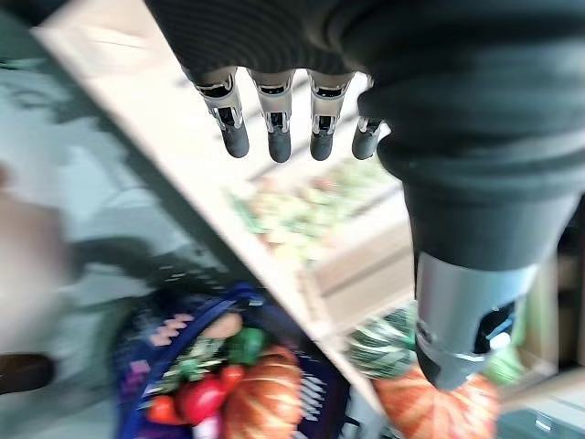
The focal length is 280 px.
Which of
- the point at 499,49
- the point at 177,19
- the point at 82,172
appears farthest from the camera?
the point at 82,172

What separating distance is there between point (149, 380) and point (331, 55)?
0.43 m

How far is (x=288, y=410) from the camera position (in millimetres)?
582

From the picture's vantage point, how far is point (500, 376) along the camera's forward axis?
1.861 ft

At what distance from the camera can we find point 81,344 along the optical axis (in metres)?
0.63

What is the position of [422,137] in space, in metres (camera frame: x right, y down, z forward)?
(0.023, -0.018, 0.053)

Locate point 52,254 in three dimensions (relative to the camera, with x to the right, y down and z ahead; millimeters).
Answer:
(-497, 45, 581)

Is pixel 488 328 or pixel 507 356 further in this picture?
pixel 507 356

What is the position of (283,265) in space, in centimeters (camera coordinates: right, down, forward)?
(-1.9, 4.7, 40.9)

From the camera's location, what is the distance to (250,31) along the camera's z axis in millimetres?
68

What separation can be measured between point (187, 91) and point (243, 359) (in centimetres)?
51.5

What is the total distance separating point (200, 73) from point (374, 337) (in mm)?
464

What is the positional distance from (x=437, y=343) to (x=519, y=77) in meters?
0.07

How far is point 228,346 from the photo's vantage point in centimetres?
61.6

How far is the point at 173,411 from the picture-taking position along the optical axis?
549 millimetres

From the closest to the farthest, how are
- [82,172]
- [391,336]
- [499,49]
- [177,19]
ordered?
[499,49], [177,19], [391,336], [82,172]

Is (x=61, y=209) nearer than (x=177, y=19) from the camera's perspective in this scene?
No

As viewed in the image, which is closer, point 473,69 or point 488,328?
point 473,69

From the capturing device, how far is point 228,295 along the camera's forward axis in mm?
442

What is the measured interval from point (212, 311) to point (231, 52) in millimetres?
391

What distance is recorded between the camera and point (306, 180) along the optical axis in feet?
1.43

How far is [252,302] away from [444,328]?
1.322ft

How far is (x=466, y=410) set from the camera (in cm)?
55.5
